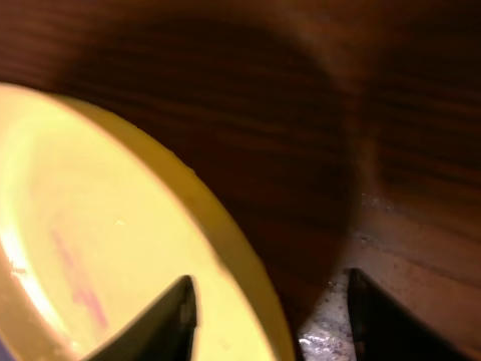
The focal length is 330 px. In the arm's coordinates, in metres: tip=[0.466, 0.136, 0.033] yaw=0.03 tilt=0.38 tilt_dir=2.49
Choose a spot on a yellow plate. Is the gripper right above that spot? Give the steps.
Yellow plate: pixel (95, 264)
Going straight down, the gripper lands at: (293, 245)
Error right in the picture ≈ -0.100 m
Error up in the picture ≈ -0.021 m
Picture right, in the arm's axes = (cos(yaw), sin(yaw)) = (cos(0.03), sin(0.03)) = (1.000, 0.030)
Picture up, in the arm's axes = (-sin(yaw), cos(yaw)) = (-0.030, 1.000)
Move = error right * picture right + error up * picture up = -0.100 * (1.000, 0.030) + (-0.021) * (-0.030, 1.000) = (-0.099, -0.024) m
Target = tip + move = (0.466, 0.136) + (-0.099, -0.024) = (0.367, 0.112) m
Distance to move = sqrt((-0.099)^2 + (-0.024)^2) = 0.102 m
Lined up (within 0.02 m)? 0.102 >= 0.02, so no
